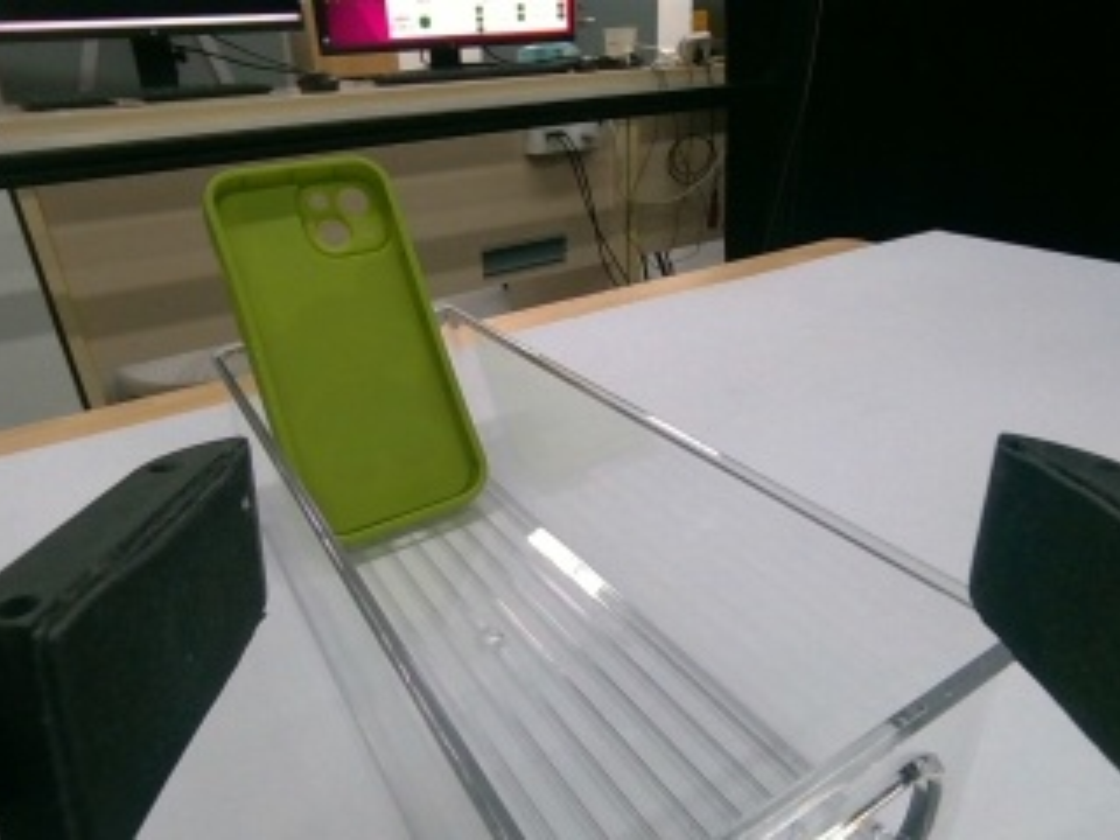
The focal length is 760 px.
Q: the lime-green silicone phone case how wide
Roughly is fine.
A: 8 centimetres
Q: Measure the lime-green silicone phone case for me, longest side. Roughly is fine.
A: 15 centimetres
Q: Distance from camera: which is greater, the tray located at 694,670 or the lime-green silicone phone case?
A: the lime-green silicone phone case
